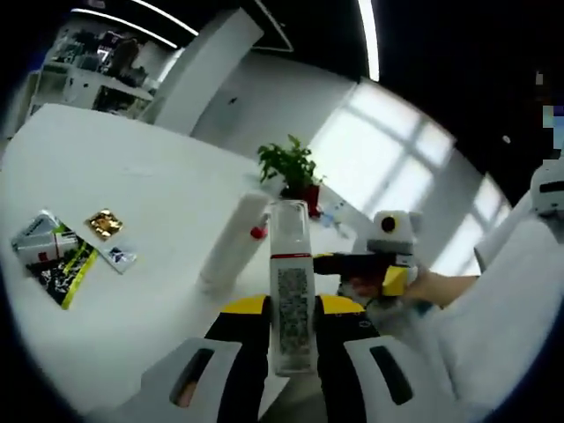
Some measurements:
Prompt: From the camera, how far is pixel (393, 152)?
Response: 2.14 metres

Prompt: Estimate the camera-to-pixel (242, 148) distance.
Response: 2.91 metres

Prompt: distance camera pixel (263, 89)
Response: 2.76 metres

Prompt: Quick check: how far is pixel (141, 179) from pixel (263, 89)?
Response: 3.12 metres

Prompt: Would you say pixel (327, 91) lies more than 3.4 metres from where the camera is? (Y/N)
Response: N

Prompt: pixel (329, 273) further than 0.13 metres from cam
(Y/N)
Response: Y

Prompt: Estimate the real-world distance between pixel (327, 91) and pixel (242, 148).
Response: 1.65 metres

